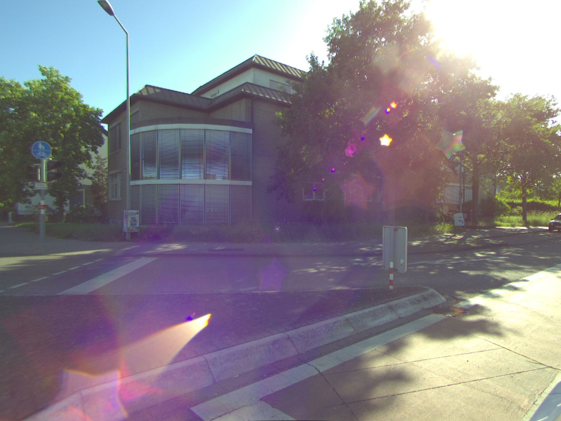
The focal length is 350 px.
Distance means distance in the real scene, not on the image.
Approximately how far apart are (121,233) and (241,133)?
1008 cm

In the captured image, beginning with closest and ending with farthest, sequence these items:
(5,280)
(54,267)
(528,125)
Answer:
1. (5,280)
2. (54,267)
3. (528,125)

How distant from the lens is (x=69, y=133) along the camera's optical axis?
2521 centimetres

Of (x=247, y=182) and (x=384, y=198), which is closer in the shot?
(x=247, y=182)

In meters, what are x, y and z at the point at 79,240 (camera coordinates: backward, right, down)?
(-14.09, -7.95, 1.15)

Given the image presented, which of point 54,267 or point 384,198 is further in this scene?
point 384,198

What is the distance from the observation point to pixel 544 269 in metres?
8.82

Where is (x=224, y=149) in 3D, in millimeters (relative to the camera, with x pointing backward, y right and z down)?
(-21638, -3470, -3611)

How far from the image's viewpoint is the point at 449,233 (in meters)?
19.3

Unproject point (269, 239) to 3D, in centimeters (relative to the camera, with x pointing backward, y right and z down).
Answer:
(-1470, -46, 116)

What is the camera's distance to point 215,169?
21.8 metres

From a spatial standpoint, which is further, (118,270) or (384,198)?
(384,198)

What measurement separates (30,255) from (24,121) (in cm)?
1826

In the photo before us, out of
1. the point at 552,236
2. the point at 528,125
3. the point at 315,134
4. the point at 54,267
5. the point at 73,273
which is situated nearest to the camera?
the point at 73,273

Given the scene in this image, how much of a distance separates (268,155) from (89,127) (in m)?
13.5

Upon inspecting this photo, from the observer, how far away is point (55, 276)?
766 centimetres

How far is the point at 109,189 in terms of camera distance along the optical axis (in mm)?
30457

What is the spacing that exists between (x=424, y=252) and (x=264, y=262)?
21.8 feet

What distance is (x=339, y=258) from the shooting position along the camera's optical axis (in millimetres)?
11037

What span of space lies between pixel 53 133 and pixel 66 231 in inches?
519

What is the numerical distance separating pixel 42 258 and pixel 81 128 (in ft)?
61.5

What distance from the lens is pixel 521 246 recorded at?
14980 mm

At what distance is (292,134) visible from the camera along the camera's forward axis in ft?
55.8
